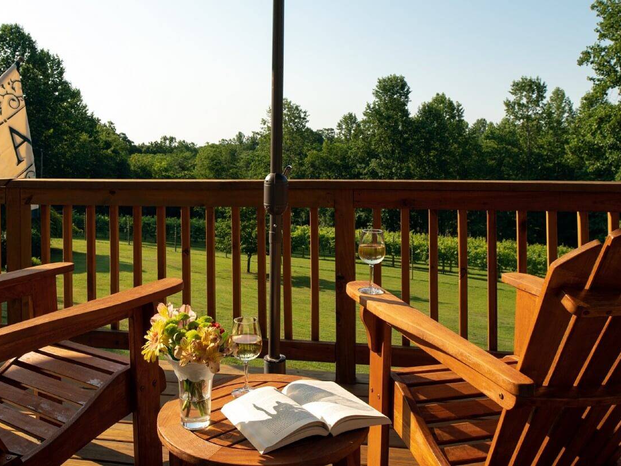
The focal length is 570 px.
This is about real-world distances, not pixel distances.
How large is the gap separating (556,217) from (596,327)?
1.80 metres

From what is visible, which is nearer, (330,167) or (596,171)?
(596,171)

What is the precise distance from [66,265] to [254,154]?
3543 centimetres

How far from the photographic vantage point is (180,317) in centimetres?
130

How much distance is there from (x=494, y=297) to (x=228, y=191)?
1377 mm

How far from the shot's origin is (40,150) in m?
28.4

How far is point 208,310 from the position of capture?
9.16 feet

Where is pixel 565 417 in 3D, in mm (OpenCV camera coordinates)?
(568, 411, 1307)

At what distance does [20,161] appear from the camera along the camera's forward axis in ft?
22.0

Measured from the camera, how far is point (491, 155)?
1576 inches

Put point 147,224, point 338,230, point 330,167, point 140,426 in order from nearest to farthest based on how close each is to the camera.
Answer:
point 140,426, point 338,230, point 147,224, point 330,167

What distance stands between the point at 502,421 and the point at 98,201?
2295mm

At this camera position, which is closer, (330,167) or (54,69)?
(54,69)

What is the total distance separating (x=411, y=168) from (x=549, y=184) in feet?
127

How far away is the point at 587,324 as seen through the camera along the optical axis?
3.77ft

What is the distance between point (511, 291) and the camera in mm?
19862

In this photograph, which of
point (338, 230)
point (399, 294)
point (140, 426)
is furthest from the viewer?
point (399, 294)

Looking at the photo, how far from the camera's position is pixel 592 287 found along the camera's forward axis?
1.11m

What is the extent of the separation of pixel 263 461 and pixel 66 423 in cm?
71

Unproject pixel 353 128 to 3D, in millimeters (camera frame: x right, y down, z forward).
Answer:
(3470, -8462, 46311)

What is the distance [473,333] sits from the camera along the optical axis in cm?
1034

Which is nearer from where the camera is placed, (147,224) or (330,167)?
(147,224)

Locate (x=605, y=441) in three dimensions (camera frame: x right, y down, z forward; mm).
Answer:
(722, 511, 1440)
